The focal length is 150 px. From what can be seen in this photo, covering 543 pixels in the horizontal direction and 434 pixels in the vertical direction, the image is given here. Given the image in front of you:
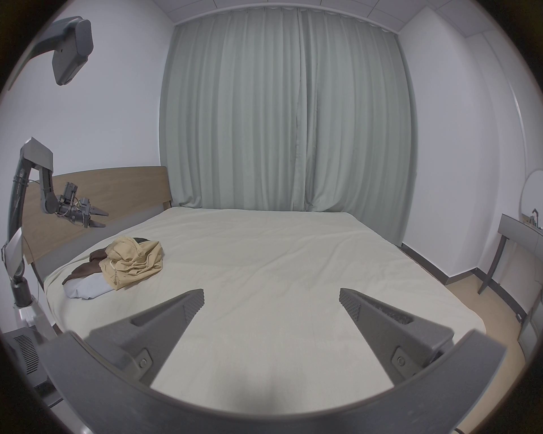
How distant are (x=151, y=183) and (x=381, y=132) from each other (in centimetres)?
234.9

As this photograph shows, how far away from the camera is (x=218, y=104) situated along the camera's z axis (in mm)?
1158

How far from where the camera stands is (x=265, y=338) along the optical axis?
0.294 metres

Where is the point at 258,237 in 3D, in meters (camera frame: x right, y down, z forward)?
(-0.070, 0.121, 0.855)

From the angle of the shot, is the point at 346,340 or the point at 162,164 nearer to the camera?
the point at 346,340

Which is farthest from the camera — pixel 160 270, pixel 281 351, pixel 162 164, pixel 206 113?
pixel 162 164

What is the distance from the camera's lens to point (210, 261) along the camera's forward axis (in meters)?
0.607

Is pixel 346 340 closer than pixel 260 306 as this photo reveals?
Yes

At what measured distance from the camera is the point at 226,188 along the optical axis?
1460 mm

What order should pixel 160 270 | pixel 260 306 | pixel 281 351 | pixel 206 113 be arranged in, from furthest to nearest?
pixel 206 113
pixel 160 270
pixel 260 306
pixel 281 351

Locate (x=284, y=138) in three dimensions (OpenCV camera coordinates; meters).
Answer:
(0.127, -0.747, 1.279)

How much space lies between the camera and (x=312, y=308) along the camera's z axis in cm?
38.2

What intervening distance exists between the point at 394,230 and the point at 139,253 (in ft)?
7.220

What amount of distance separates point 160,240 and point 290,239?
0.781 m

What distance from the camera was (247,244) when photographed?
30.42 inches

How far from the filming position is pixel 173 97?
110.3 centimetres

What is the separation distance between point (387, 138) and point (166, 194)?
242.7cm

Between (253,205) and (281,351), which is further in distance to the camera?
(253,205)

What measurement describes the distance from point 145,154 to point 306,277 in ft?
5.744

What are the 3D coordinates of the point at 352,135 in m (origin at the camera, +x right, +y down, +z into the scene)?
(0.782, -0.780, 1.175)

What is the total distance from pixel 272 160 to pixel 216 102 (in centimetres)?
82.7

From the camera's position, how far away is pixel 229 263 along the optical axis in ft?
1.970

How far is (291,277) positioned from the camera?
519 mm
